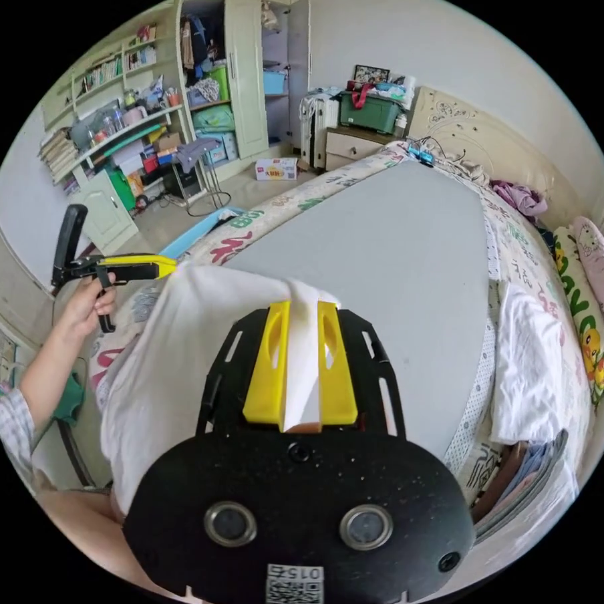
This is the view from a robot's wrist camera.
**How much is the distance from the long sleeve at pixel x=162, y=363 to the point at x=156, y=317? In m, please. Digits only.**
0.068

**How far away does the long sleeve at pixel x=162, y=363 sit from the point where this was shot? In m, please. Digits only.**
0.190

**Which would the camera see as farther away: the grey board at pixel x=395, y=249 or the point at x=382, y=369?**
grey board at pixel x=395, y=249

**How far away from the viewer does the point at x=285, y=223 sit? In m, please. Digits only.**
0.355

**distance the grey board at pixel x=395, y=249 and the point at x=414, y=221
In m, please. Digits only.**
0.145

